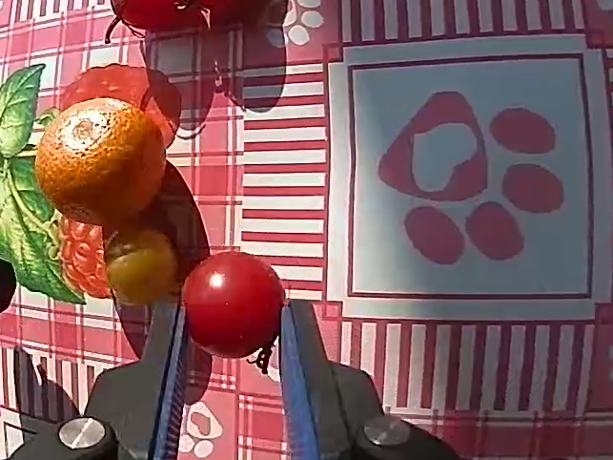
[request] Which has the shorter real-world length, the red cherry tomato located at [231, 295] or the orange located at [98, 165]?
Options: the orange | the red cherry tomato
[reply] the red cherry tomato
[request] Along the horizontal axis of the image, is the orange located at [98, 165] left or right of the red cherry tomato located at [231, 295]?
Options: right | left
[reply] left
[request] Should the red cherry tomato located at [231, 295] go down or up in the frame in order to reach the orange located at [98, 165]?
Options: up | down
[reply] up
